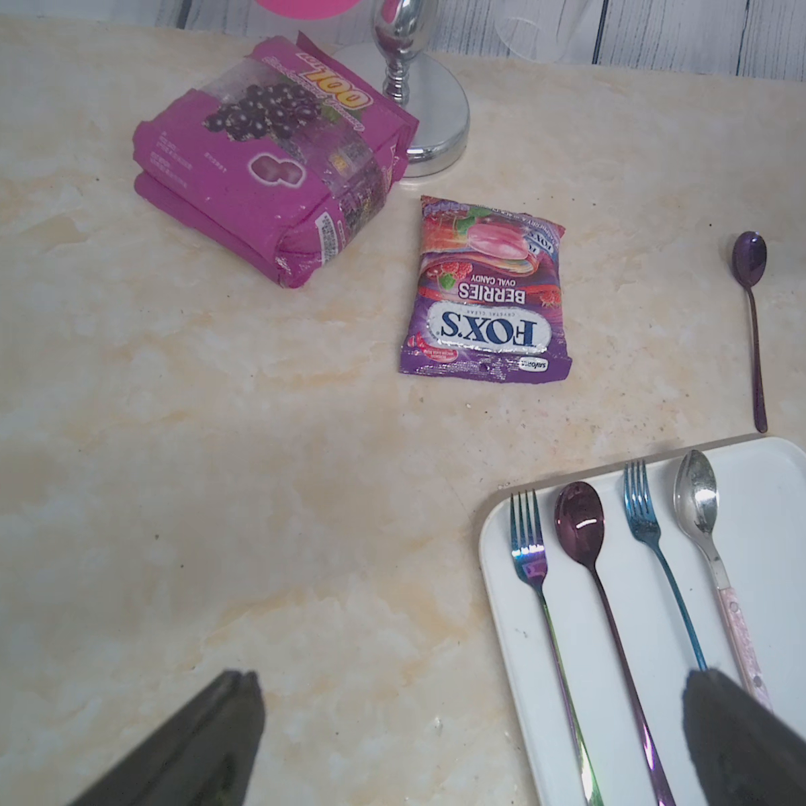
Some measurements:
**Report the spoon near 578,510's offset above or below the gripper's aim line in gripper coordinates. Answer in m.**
The TCP, moving up or down in gripper coordinates to center on the spoon near 578,510, needs to go 0.101 meters down.

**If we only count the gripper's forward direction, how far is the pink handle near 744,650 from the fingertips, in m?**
0.146 meters or so.

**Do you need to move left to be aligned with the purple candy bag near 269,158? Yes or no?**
yes

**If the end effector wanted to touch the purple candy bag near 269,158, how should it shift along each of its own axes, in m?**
Go 0.121 meters left, 0.097 meters up and 0.279 meters forward.

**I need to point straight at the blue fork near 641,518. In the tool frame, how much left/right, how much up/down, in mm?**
To center the blue fork near 641,518 on the tool axis, the gripper moves 138 millimeters right and 123 millimeters down.

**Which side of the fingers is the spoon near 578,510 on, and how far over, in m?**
0.085 meters right, more or less.

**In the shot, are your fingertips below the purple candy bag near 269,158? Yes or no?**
Yes.

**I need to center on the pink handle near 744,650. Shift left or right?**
For the pink handle near 744,650, it's right.

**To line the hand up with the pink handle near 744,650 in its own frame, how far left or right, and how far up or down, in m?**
In the end effector's frame, pointing the fingers straight at the pink handle near 744,650 calls for a shift of 0.201 meters right and 0.186 meters down.

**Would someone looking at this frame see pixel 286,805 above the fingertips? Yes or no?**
No.

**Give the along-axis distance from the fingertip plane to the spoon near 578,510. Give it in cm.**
18.1 centimeters.

